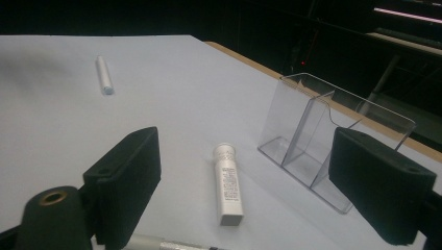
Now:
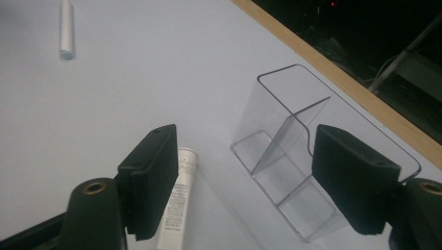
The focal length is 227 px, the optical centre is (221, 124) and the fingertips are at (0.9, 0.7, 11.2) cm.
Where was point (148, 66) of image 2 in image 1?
[173, 96]
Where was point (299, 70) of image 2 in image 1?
[307, 77]
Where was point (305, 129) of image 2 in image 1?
[327, 107]
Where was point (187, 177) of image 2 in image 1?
[232, 163]
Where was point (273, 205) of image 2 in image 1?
[306, 188]
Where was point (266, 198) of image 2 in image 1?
[298, 183]
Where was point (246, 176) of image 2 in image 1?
[277, 169]
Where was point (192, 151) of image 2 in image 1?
[232, 146]
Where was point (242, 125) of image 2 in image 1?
[264, 132]
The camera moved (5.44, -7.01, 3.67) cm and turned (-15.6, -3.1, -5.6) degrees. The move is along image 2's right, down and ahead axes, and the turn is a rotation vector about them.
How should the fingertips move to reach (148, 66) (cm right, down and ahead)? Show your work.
In image 1: (173, 96)
Lens distortion: small
Without the rotation = (173, 96) rotated by (15.6, 3.1, 5.6) degrees = (189, 26)
Disparity in x = 189 − 148 = 41 px
Pixels from centre = 189 − 221 = -32 px
Depth = (focal length × move right − pixels from centre × move ahead) ÷ disparity = (227 × 5.44 − (-32) × 3.67) ÷ 41 = (1234.88 − (-117.44)) ÷ 41 = 1352.32 ÷ 41 = 33.0 cm
Right of the camera = (x − centre x) × depth ÷ focal length = (148 − 221) × 33.0 ÷ 227 = -10.6 cm
Down from the camera = (y − centre y) × depth ÷ focal length = (66 − 124) × 33.0 ÷ 227 = -8.4 cm
From the fingertips = (right, down, depth) − fingertips = (-10.6, -8.4, 33.0) − (0.9, 0.7, 11.2) = (-11.5, -9.1, 21.8) cm
Is that point where the fingertips would close? no
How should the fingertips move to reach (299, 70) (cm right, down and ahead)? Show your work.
In image 1: (307, 77)
Lens distortion: small
Without the rotation = (307, 77) rotated by (15.6, 3.1, 5.6) degrees = (339, 16)
Disparity in y = 16 − 70 = -54 px
Pixels from centre = 16 − 124 = -108 px
Depth = (focal length × move down − pixels from centre × move ahead) ÷ disparity = (227 × (-7.01) − (-108) × 3.67) ÷ (-54) = (-1591.27 − (-396.36)) ÷ (-54) = -1194.91 ÷ (-54) = 22.1 cm
Right of the camera = (x − centre x) × depth ÷ focal length = (299 − 221) × 22.1 ÷ 227 = 7.6 cm
Down from the camera = (y − centre y) × depth ÷ focal length = (70 − 124) × 22.1 ÷ 227 = -5.3 cm
From the fingertips = (right, down, depth) − fingertips = (7.6, -5.3, 22.1) − (0.9, 0.7, 11.2) = (6.7, -6.0, 10.9) cm
Is that point where the fingertips would close? no
